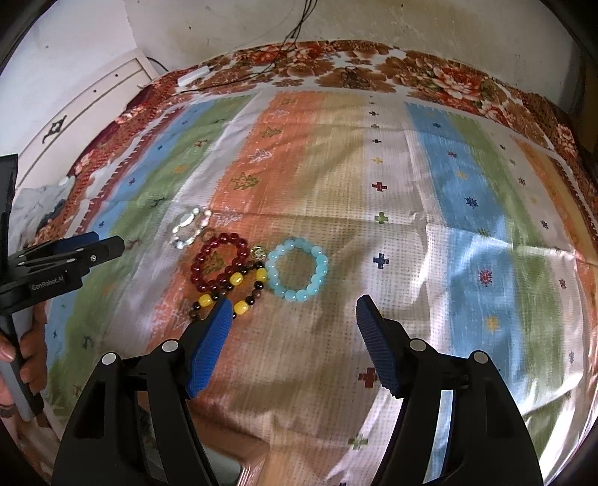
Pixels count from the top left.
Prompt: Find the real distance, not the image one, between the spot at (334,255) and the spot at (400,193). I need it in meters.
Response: 0.127

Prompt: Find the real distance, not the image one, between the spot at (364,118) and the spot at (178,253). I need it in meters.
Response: 0.399

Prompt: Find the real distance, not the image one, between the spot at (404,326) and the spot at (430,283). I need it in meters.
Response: 0.057

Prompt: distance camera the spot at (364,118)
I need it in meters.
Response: 0.386

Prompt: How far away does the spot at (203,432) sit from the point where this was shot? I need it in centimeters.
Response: 14.4

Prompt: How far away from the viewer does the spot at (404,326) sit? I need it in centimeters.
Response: 18.4

